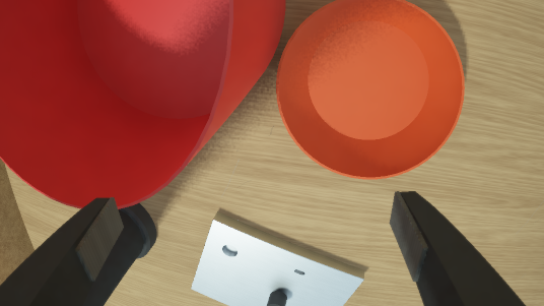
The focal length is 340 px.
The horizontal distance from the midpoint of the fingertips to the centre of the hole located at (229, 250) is 20cm.
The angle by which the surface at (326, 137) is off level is 57 degrees.
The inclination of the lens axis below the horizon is 62 degrees.
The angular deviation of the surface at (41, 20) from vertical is 3 degrees.
